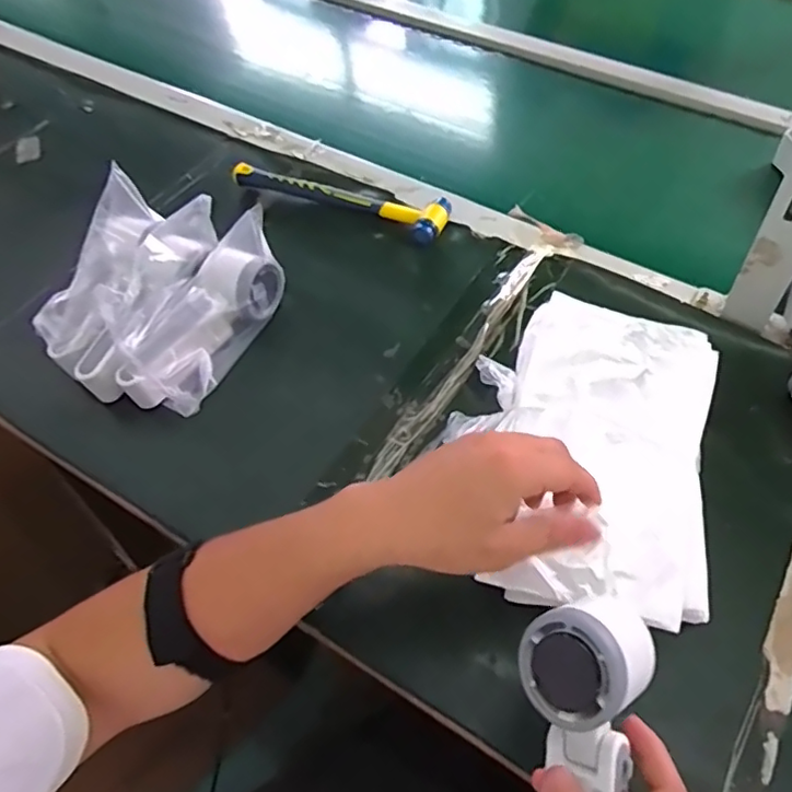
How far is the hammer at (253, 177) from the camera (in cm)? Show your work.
Edge pixels: (231, 177), (449, 216)
Actual size parallel to the image plane ≈ 23.7 cm
Size in the image = √((449 - 231)² + (216 - 177)²) = 221 px
Focal length ≈ 620 px
Distance from the camera = focal length × actual size / size in the image = 620 × 23.7 / 221 = 66.5 cm
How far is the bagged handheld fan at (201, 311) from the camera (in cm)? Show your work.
Edge pixels: (270, 251), (135, 404)
Actual size parallel to the image plane ≈ 18.1 cm
Size in the image = √((270 - 135)² + (404 - 251)²) = 204 px
Distance from the camera = focal length × actual size / size in the image = 620 × 18.1 / 204 = 55.0 cm
